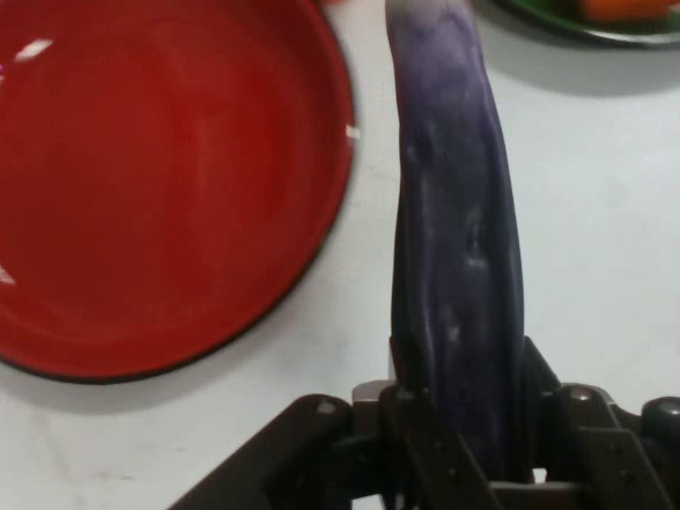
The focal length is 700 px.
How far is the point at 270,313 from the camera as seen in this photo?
36.1cm

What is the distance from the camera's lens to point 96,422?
0.363 m

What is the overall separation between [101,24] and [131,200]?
0.105 meters

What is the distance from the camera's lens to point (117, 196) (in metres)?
0.379

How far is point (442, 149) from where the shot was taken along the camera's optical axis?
16.3cm

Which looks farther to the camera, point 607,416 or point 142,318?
point 142,318

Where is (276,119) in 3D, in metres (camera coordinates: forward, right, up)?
(0.375, -0.034, 0.073)

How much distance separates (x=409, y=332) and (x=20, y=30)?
1.096 feet

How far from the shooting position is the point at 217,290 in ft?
1.177

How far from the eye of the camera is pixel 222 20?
387 mm

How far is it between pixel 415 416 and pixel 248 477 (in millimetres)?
31

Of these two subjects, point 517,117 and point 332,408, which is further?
point 517,117

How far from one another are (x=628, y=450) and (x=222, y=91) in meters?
0.319

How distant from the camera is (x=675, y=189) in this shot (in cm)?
34.7

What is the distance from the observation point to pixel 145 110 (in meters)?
0.387

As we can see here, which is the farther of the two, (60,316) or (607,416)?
(60,316)

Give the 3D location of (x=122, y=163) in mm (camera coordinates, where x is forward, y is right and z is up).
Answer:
(382, -118, 50)

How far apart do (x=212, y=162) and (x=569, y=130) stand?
0.187 metres

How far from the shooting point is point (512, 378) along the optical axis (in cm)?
15.6

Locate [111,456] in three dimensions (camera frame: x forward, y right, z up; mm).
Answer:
(359, -115, -102)

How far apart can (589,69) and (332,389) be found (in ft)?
0.691
